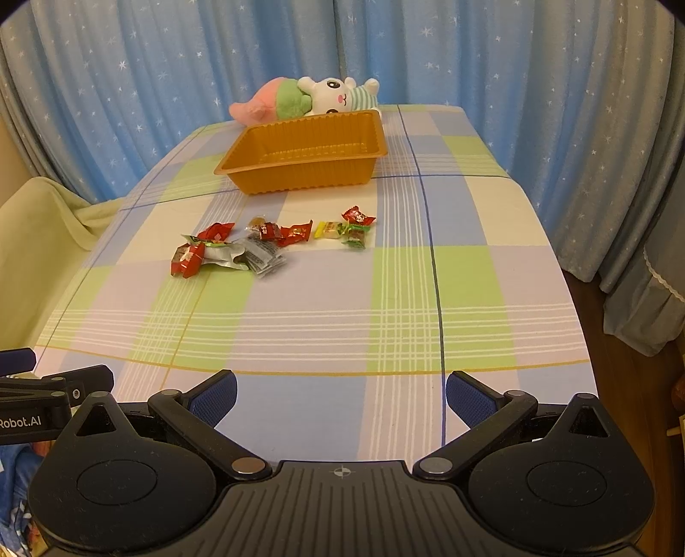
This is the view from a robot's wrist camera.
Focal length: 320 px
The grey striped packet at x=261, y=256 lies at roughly 38.7 centimetres from the camera.
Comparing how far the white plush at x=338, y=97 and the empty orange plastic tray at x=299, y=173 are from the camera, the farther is the white plush.
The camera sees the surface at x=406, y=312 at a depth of 33.6 centimetres.
